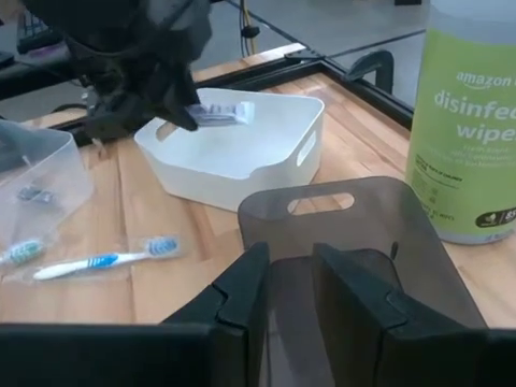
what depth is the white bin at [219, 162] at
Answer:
47.3 centimeters
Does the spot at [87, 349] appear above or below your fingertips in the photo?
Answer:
below
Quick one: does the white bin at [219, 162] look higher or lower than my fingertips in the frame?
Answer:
higher
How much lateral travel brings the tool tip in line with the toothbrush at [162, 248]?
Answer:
11.4 centimeters left
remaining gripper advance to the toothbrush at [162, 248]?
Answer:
21.7 centimeters
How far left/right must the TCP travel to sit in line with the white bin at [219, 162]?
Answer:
7.1 centimeters left
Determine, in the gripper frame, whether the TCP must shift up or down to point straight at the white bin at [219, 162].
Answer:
down
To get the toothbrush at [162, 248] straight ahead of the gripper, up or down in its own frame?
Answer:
down
